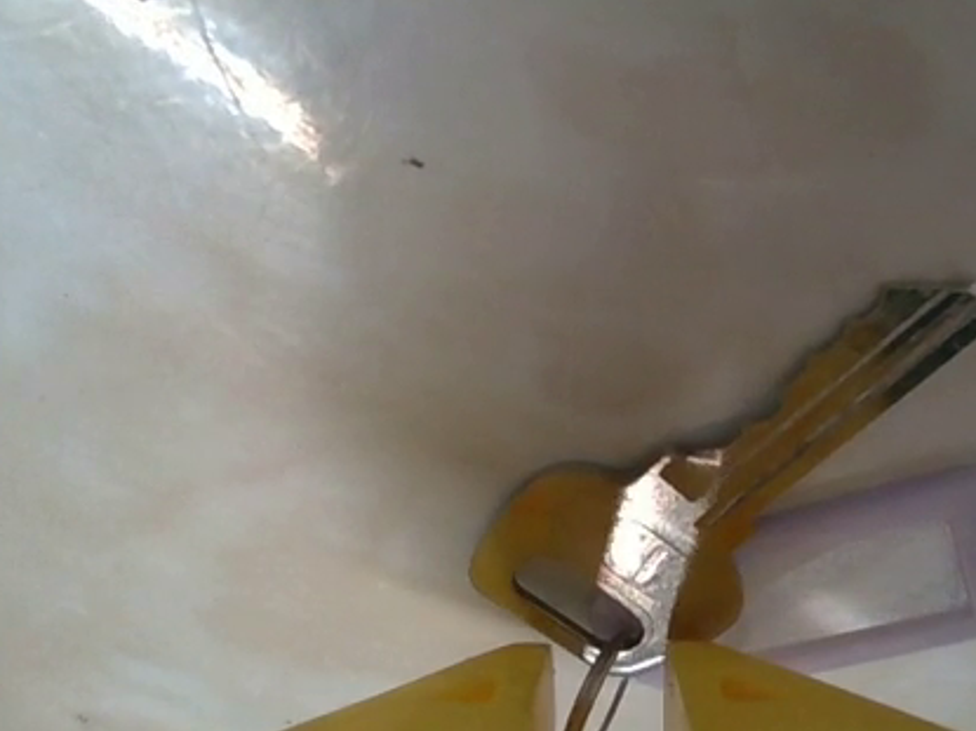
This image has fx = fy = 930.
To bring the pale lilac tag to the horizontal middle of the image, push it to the left.
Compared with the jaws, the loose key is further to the right in the image.
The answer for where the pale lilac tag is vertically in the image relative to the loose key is down.
